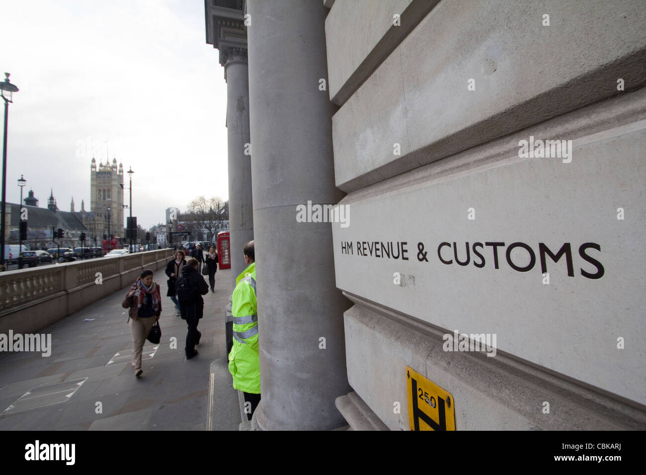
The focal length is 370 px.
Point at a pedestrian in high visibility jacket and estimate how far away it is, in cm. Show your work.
Location: (245, 335)
Edges: (245, 245), (249, 419)
Apparent size = √((249 - 245)² + (419 - 245)²) = 174 px
Physical size ≈ 179.4 cm
Distance from the camera = focal length · physical size / apparent size = 370 · 179.4 / 174 = 381.5 cm
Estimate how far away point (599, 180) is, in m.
1.744
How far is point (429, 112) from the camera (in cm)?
229.1
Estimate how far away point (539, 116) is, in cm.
194.0
